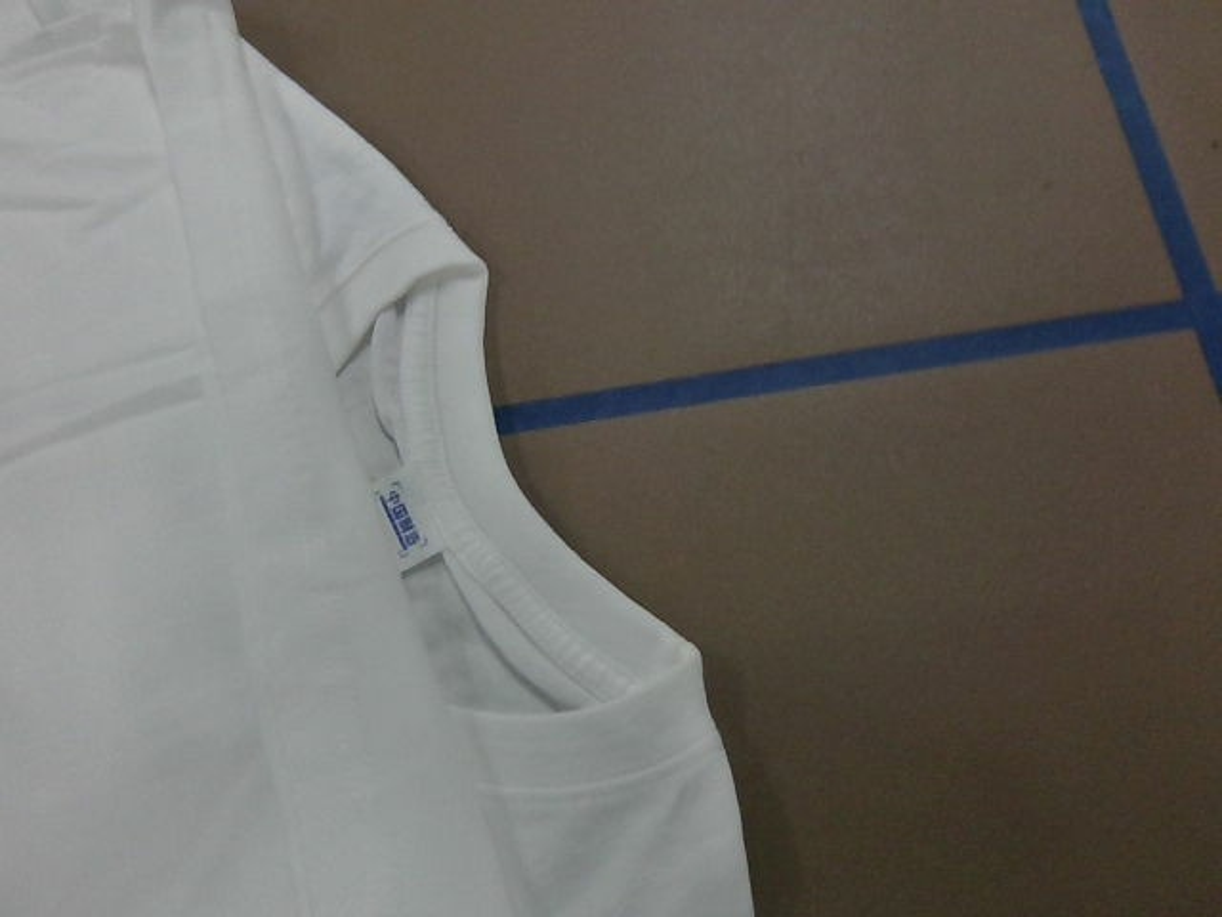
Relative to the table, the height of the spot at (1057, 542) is 0 mm.
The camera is 258 mm above the table.
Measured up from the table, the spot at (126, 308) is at 15 mm.
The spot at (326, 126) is 17 mm above the table.
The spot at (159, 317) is 16 mm above the table.
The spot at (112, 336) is 15 mm above the table.
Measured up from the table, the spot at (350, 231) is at 15 mm.
